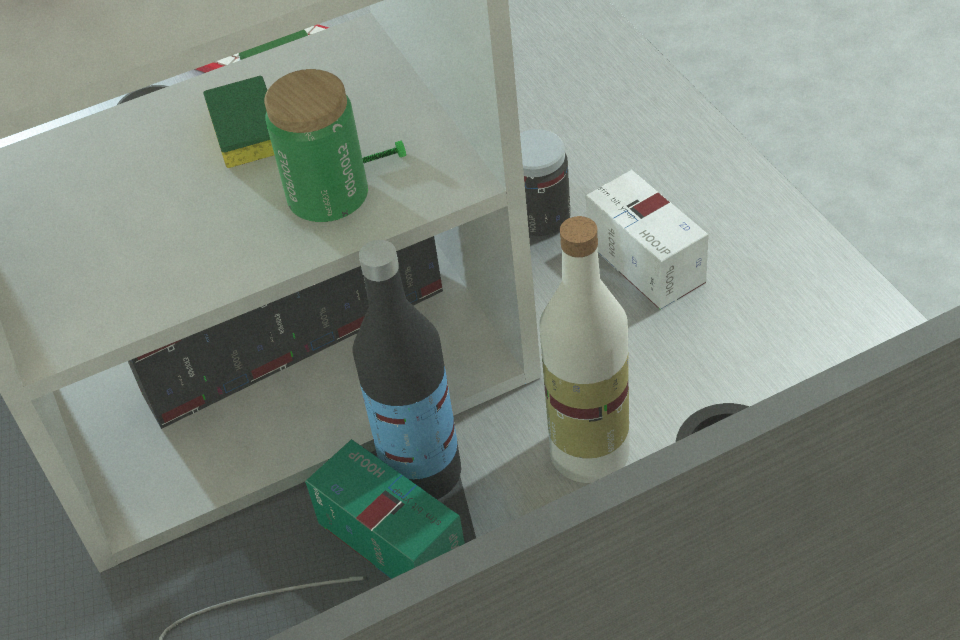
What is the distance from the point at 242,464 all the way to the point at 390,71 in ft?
1.314

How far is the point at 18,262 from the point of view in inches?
47.74

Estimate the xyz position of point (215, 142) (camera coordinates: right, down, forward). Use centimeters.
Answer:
(-24.1, -16.2, 129.3)

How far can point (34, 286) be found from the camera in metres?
1.192

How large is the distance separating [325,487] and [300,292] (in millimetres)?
209

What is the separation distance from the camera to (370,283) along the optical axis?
1143 millimetres

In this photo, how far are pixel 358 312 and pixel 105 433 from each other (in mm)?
277

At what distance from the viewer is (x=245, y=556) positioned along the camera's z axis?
4.304ft

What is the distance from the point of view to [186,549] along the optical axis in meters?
1.323

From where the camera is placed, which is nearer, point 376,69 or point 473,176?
point 473,176

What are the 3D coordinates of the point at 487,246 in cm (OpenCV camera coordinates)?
(0.7, -7.0, 134.5)

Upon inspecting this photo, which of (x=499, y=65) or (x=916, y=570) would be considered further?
(x=499, y=65)

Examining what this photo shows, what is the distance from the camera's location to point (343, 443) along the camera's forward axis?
4.481ft

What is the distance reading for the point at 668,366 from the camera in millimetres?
1418

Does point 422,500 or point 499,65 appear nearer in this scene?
point 499,65

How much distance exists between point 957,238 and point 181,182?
6.148ft

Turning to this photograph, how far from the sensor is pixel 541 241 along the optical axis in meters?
1.548
